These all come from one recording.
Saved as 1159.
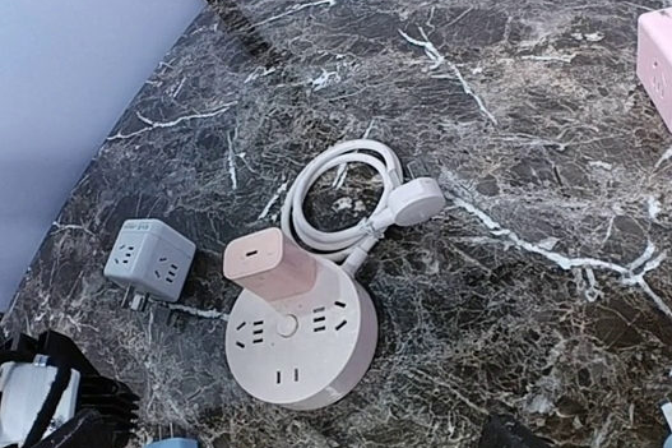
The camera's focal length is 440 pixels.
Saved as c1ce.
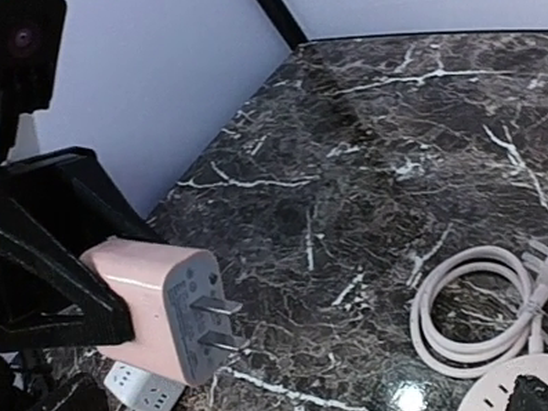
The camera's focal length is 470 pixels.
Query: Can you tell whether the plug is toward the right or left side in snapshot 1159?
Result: left
